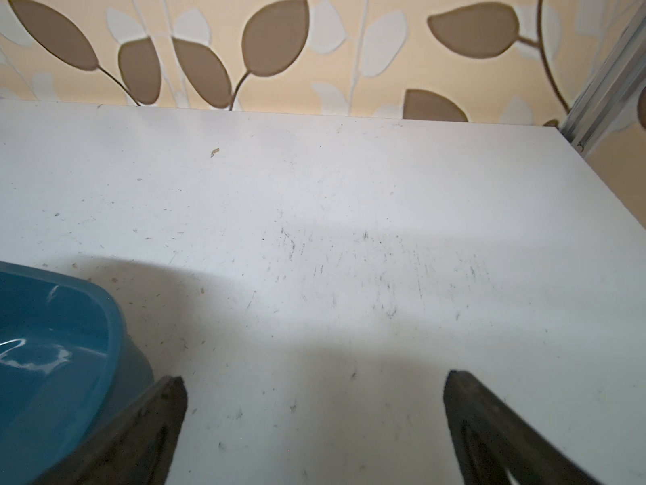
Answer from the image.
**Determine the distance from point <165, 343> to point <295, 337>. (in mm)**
90 mm

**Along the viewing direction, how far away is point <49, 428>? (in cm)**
14.6 cm

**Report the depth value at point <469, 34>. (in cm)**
35.8 cm

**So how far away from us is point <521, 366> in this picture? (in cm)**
18.3 cm

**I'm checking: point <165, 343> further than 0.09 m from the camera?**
yes

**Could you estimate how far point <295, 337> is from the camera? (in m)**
0.187 m

